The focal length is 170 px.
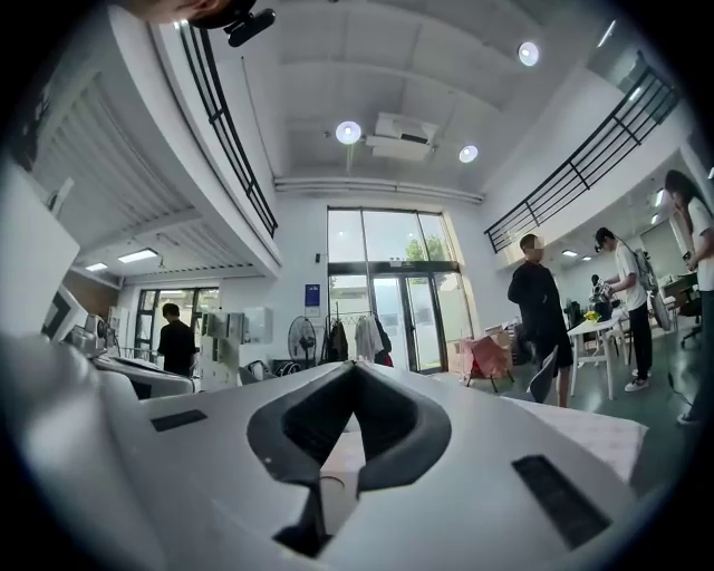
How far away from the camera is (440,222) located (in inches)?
189.67

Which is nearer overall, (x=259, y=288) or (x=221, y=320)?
(x=221, y=320)

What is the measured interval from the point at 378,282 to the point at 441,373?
2577mm

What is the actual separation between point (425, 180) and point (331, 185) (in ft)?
9.582

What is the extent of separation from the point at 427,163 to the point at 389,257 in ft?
11.064

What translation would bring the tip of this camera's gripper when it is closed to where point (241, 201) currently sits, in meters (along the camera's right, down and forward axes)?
(-1.439, -1.064, 1.629)

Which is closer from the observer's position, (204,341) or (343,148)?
(204,341)

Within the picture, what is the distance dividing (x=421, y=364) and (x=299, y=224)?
14.418 feet

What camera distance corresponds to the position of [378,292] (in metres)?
3.922

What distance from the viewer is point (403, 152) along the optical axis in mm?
3504

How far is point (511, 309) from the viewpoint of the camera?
12.243ft

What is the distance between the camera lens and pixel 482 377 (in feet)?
7.512

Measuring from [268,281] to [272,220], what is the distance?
1.427 meters

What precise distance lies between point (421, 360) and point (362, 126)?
573.6 cm

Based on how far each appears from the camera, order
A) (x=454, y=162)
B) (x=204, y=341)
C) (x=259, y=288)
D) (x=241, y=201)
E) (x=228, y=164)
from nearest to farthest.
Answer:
(x=228, y=164) → (x=241, y=201) → (x=204, y=341) → (x=259, y=288) → (x=454, y=162)

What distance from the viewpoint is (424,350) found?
11.742ft

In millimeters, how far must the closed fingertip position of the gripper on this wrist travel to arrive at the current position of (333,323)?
3412

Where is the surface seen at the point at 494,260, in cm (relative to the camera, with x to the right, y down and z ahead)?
(396.1, -64.0, 408.3)

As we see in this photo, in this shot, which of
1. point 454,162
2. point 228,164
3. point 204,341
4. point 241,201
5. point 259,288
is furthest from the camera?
point 454,162

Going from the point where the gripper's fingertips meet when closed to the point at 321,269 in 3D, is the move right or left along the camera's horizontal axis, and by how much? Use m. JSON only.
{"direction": "left", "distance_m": 0.787}

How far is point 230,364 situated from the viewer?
237.1cm

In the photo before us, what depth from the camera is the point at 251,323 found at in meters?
2.802

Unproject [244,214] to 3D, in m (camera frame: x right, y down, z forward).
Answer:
(-1.504, -0.904, 1.913)

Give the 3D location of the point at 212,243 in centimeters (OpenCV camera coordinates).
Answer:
(-249.9, -66.8, 233.5)

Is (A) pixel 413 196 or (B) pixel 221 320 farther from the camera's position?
(A) pixel 413 196

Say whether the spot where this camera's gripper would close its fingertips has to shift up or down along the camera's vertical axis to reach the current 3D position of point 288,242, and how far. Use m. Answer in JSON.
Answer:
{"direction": "up", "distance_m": 0.993}

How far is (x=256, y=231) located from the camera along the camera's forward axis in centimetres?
227.8
